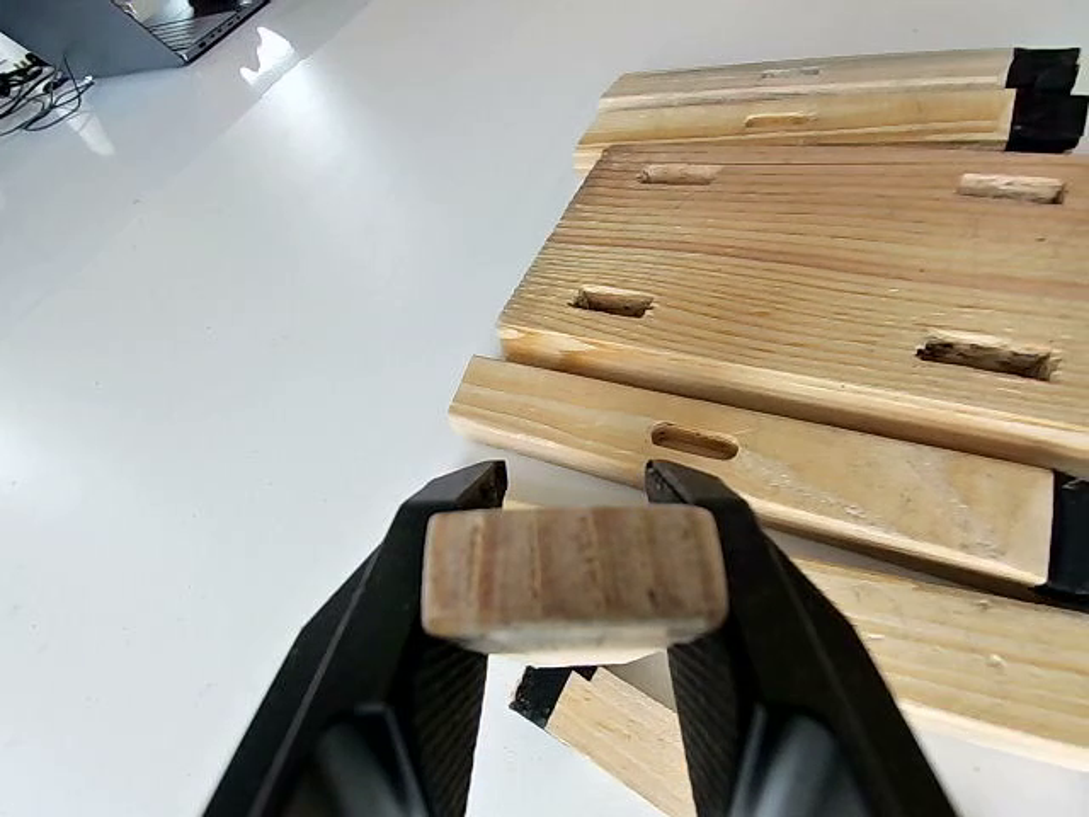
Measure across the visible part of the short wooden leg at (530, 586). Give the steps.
Real size ≈ 3.5 cm
Edges: (422, 589), (724, 581)
Apparent size = √((724 - 422)² + (589 - 581)²) = 302 px
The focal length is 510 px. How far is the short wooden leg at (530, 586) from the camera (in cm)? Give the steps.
Depth = focal length · real size / apparent size = 510 · 3.5 / 302 = 5.9 cm
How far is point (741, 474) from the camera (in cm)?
17.2
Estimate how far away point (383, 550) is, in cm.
6.8
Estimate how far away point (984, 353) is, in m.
0.168
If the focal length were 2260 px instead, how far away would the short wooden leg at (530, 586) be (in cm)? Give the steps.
Depth = focal length · real size / apparent size = 2260 · 3.5 / 302 = 26.2 cm
